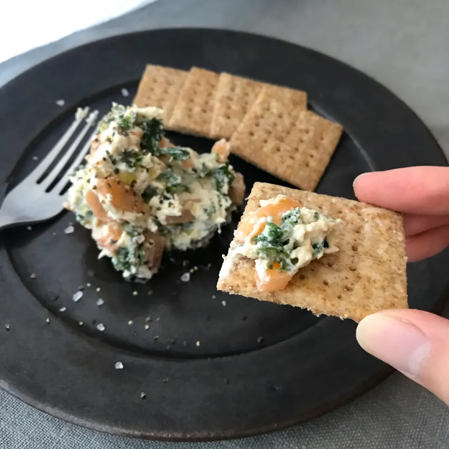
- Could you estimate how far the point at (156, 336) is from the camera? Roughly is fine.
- 275 mm
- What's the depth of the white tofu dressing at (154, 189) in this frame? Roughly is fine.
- 292 mm
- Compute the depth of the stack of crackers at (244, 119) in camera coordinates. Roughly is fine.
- 331 mm
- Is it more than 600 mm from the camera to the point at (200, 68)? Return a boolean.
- false
